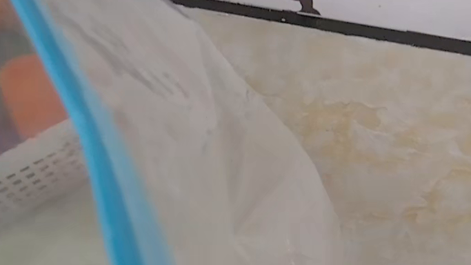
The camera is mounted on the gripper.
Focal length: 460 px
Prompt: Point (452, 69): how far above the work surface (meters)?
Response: Roughly 0.000m

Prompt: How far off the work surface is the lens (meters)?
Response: Roughly 0.362m

